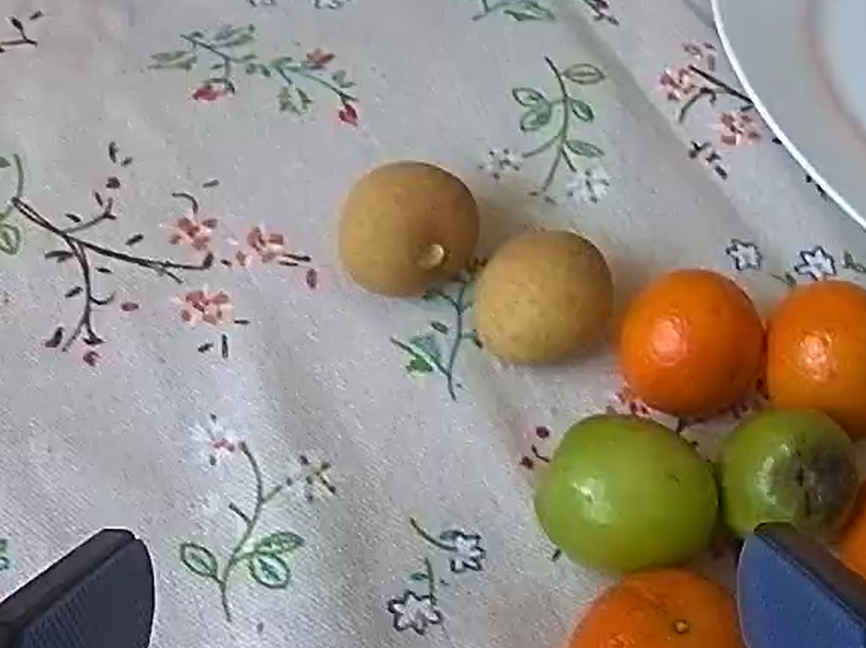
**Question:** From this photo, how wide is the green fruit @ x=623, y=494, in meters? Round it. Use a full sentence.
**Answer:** Width-wise, the green fruit @ x=623, y=494 comes in at 0.03 m.

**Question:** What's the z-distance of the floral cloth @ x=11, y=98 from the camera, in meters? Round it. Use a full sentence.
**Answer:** The camera is separated from the floral cloth @ x=11, y=98 by 0.26 m.

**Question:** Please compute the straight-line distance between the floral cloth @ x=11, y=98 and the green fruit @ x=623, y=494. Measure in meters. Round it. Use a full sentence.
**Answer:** A straight line from the floral cloth @ x=11, y=98 to the green fruit @ x=623, y=494 would be 0.18 m long.

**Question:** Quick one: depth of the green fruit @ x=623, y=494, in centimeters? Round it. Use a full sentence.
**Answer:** From the viewpoint of this photo, the green fruit @ x=623, y=494 is 19 cm away.

